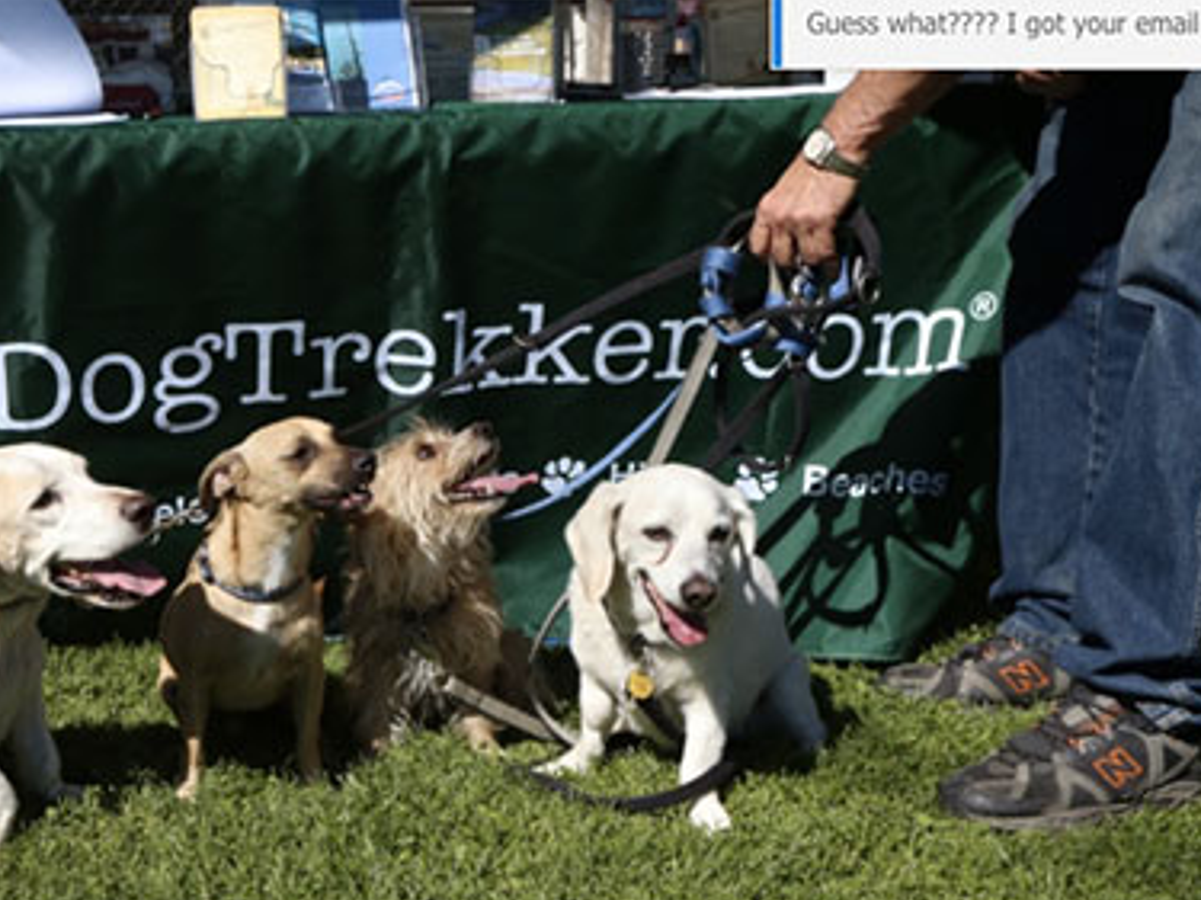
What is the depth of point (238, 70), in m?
3.688
